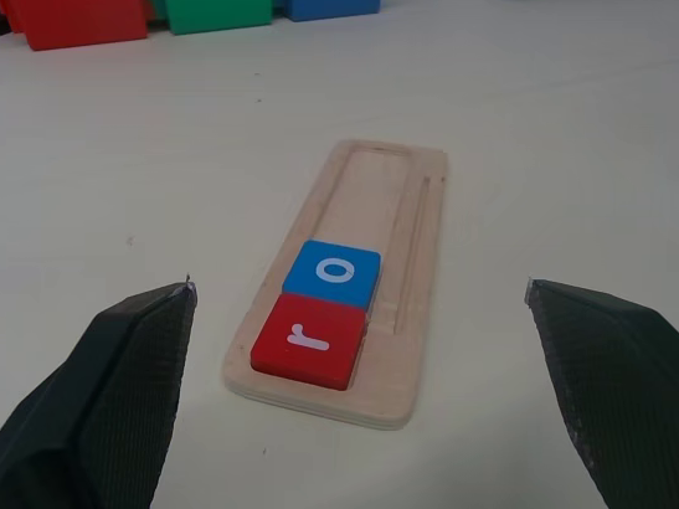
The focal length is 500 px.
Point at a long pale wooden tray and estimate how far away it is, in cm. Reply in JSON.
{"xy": [407, 221], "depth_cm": 21.3}
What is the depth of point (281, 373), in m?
0.146
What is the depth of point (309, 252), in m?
0.184
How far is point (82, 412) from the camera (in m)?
0.061
